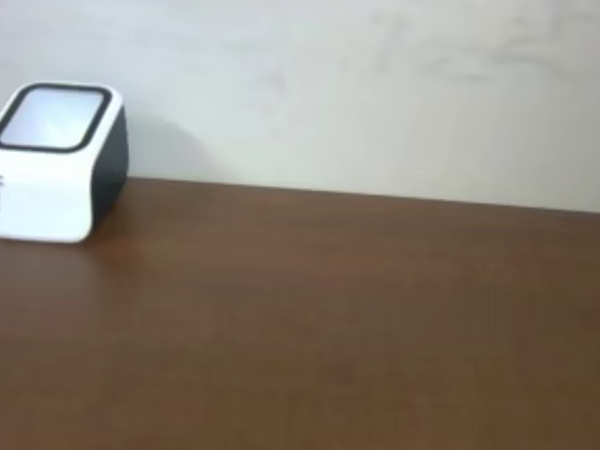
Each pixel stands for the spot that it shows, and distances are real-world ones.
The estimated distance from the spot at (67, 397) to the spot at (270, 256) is 19 cm.
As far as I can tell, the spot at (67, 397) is 37 cm from the camera.
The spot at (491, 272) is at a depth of 50 cm.
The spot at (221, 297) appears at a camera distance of 46 cm.
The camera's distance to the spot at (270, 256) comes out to 52 cm.
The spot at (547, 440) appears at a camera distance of 34 cm.
